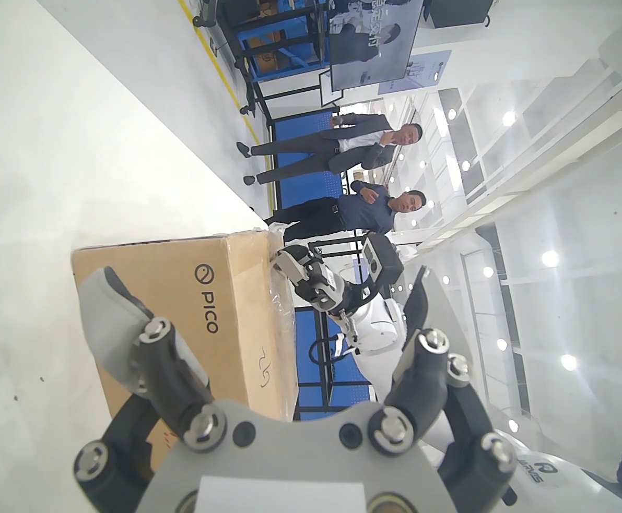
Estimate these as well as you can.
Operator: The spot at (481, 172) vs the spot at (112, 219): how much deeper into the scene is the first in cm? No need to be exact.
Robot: 452
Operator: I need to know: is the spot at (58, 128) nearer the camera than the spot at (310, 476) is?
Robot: no
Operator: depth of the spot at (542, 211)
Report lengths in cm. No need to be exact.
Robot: 451
